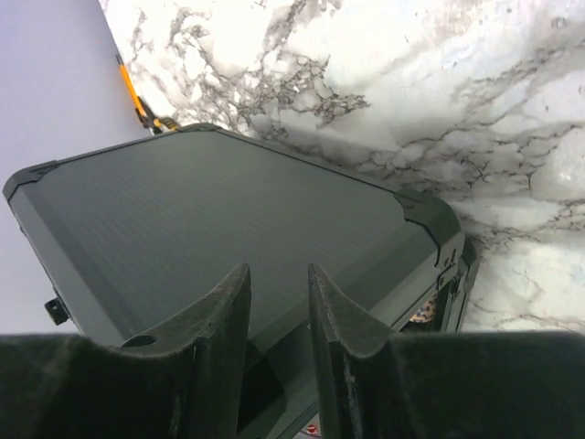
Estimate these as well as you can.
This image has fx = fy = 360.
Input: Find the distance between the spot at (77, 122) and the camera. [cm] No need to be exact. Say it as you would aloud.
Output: Sixty-eight centimetres
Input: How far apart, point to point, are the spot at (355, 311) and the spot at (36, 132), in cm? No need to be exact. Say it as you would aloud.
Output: Seventy-six centimetres
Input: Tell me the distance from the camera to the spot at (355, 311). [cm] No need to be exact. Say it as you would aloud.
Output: Nine centimetres
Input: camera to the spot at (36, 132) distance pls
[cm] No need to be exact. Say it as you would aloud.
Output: Sixty-four centimetres
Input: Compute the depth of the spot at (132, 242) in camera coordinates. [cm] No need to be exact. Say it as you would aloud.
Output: Twenty-two centimetres
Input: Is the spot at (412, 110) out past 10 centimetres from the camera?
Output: Yes
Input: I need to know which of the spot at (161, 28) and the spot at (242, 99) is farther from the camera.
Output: The spot at (161, 28)
